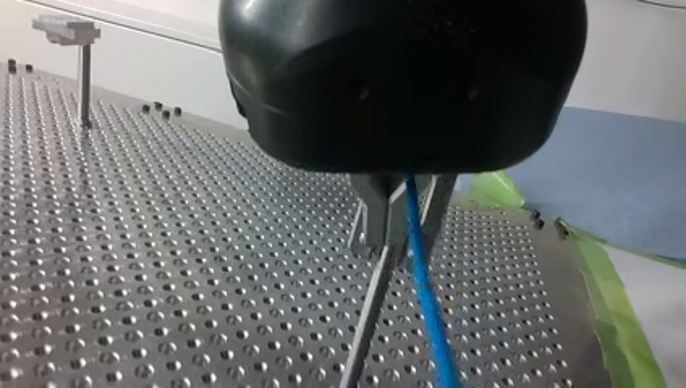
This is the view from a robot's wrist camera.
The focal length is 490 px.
Depth reading at the spot at <534, 351>, in m? Round it. Format: JSON

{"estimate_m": 0.34}

Which one is less deep in the scene, the clipped post seen at <80, 55> or the spot at <614, 346>? Format: JSON

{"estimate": "spot at <614, 346>"}

How far is the spot at <99, 367> from me, looking through this camera, in m? Round it. Format: JSON

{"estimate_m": 0.24}

Give me the depth of the spot at <340, 219>. [m] Round it. Format: JSON

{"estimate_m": 0.48}

